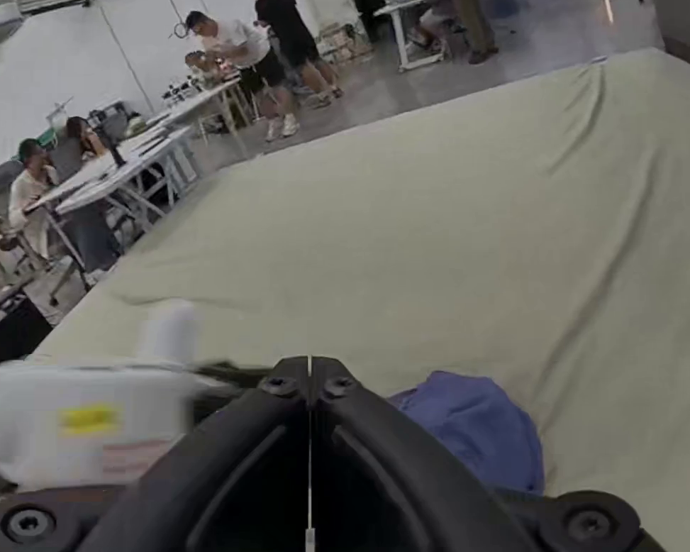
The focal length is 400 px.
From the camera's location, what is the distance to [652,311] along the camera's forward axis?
1.409 ft

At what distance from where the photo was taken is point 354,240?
853 mm

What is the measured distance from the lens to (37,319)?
1.719 m

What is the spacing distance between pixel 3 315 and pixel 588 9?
627.9 centimetres

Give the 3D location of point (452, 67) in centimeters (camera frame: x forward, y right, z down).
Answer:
(358.8, 113.5, -203.1)

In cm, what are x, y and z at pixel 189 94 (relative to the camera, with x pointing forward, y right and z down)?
(290.0, -128.1, -145.7)

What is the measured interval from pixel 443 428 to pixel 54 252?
112.85 inches

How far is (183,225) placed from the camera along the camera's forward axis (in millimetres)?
1329

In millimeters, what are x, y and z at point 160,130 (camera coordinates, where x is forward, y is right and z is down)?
(2018, -1052, -795)

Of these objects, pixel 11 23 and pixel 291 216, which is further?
pixel 11 23

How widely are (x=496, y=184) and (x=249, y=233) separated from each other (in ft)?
2.114

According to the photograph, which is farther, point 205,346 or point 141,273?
point 141,273

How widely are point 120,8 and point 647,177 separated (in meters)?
9.560

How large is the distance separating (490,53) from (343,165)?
338.7cm

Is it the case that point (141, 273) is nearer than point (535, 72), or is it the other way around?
point (141, 273)

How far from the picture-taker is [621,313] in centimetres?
45.2

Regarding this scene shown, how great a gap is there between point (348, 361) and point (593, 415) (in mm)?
342

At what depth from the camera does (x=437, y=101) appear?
2962mm

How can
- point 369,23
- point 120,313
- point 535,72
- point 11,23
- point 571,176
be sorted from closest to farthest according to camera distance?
point 571,176, point 120,313, point 535,72, point 11,23, point 369,23

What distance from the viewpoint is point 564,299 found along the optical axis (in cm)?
51.5

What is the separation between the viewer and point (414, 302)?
64.0 centimetres

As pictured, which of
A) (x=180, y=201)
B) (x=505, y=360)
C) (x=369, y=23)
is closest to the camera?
(x=505, y=360)

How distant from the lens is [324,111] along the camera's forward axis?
4096 millimetres
